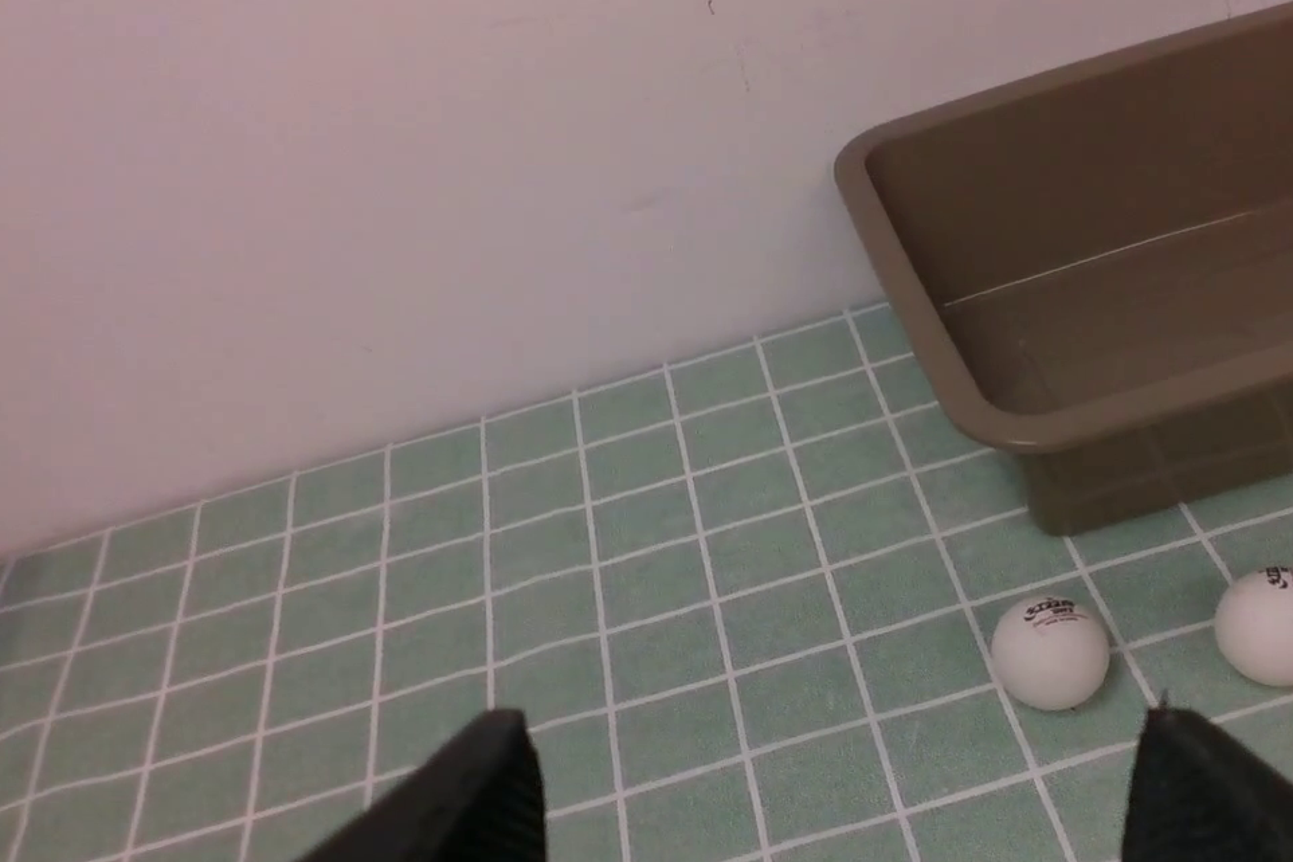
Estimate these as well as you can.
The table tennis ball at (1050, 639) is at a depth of 16.1 in.
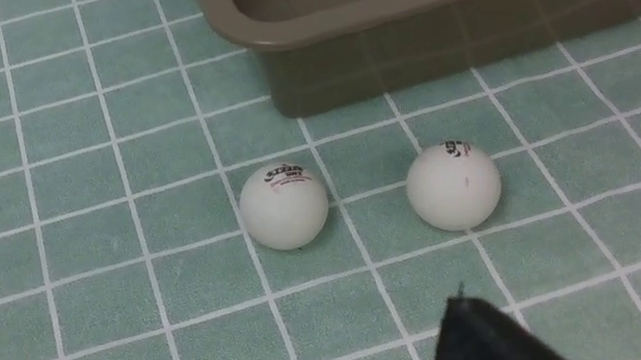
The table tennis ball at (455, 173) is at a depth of 16.0 in.
